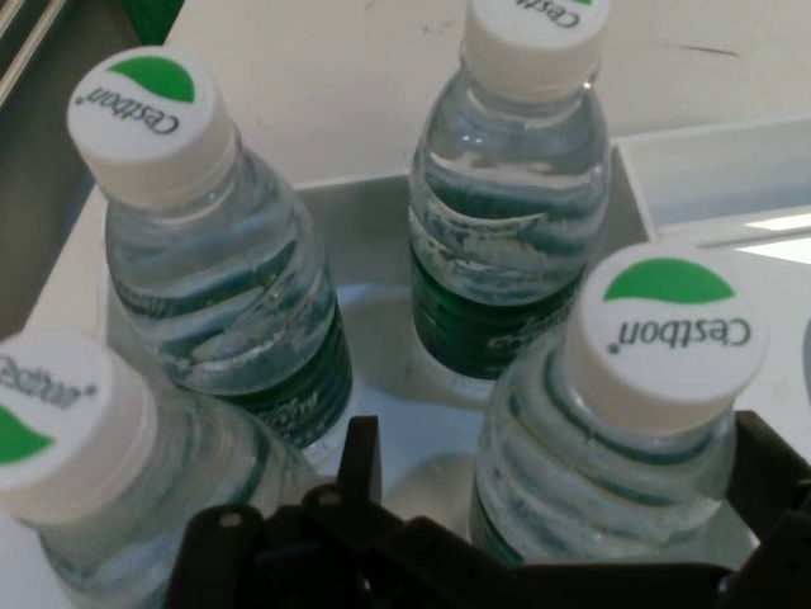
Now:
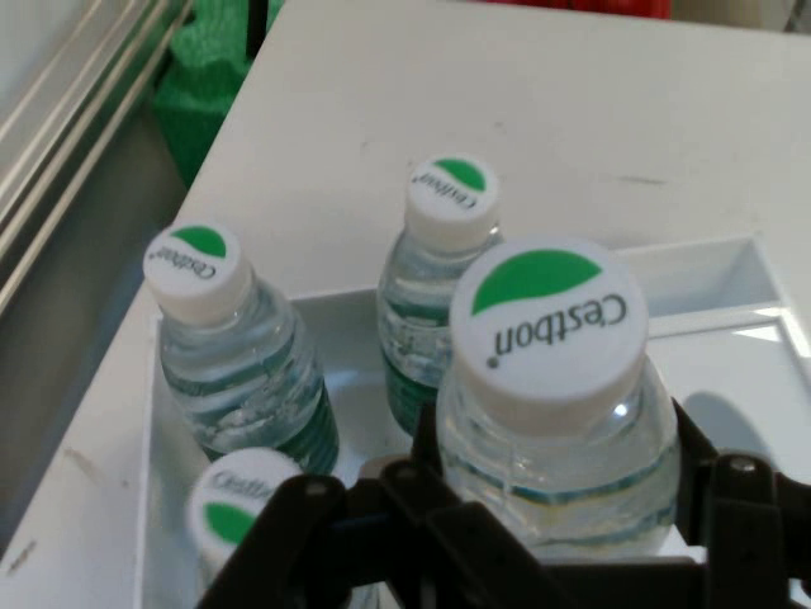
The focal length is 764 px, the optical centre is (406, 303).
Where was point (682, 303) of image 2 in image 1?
[777, 197]
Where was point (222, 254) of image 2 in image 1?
[188, 98]
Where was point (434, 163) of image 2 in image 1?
out of view
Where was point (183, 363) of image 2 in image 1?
[137, 270]
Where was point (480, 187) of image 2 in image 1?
[584, 1]
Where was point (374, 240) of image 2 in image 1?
[383, 125]
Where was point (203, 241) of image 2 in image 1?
[158, 79]
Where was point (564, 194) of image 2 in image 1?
[616, 68]
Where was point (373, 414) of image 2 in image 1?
[389, 337]
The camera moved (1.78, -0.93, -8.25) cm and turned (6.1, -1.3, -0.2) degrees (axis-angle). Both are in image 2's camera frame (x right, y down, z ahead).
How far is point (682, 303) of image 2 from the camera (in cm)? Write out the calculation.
In image 1: (777, 197)
Lens distortion: small
Without the rotation = (777, 197) rotated by (-6.1, 1.3, 0.2) degrees = (795, 280)
Disparity in x = 795 - 682 = 113 px
Pixels from centre = 795 - 406 = 389 px
Depth = (focal length * move right - pixels from centre * move ahead) / disparity = (764 * 1.78 - 389 * (-8.25)) / 113 = (1359.92 - (-3209.25)) / 113 = 4569.17 / 113 = 40.4 cm
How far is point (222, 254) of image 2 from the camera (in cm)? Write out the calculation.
In image 1: (188, 98)
Lens distortion: small
Without the rotation = (188, 98) rotated by (-6.1, 1.3, 0.2) degrees = (212, 183)
Disparity in y = 183 - 254 = -71 px
Pixels from centre = 183 - 303 = -120 px
Depth = (focal length * move down - pixels from centre * move ahead) / disparity = (764 * (-0.93) - (-120) * (-8.25)) / (-71) = (-710.52 - 990) / (-71) = -1700.52 / (-71) = 24.0 cm
